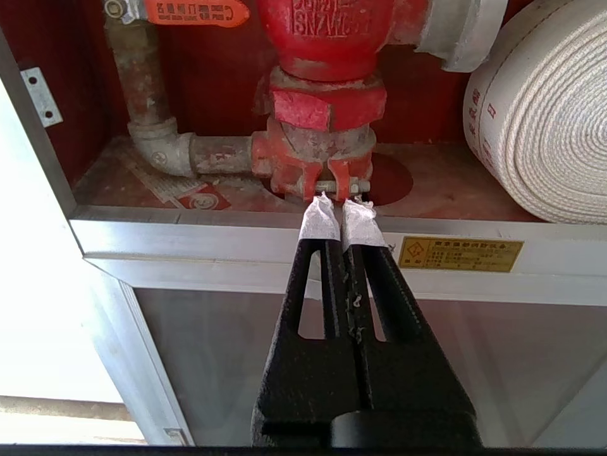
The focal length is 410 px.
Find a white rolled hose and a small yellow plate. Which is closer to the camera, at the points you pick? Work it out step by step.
White rolled hose: at (599, 113), depth ≈ 28.8 cm
Small yellow plate: at (459, 253), depth ≈ 32.3 cm
Depths: 28.8 < 32.3
Answer: white rolled hose
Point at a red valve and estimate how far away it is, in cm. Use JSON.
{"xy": [326, 76], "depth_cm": 28.9}
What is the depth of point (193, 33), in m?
0.380
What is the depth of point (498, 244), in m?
0.315
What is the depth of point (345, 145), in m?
0.326
